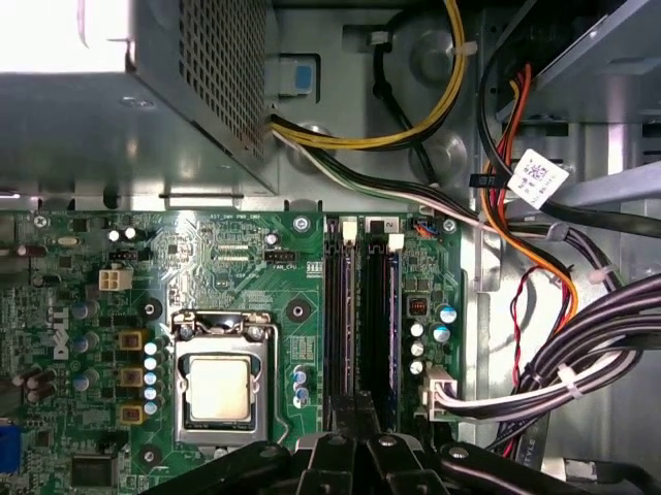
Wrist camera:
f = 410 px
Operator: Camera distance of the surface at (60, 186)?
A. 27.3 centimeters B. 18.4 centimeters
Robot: B. 18.4 centimeters
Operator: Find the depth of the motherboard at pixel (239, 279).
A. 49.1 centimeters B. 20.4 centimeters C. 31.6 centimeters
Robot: B. 20.4 centimeters
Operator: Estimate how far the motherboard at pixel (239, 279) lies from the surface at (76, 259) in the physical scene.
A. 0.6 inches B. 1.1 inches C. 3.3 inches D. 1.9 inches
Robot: C. 3.3 inches
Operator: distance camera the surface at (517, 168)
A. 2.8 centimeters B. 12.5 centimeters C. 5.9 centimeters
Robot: B. 12.5 centimeters
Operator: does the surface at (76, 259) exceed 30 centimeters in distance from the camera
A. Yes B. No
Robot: B. No
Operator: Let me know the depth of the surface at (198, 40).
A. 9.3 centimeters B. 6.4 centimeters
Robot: A. 9.3 centimeters
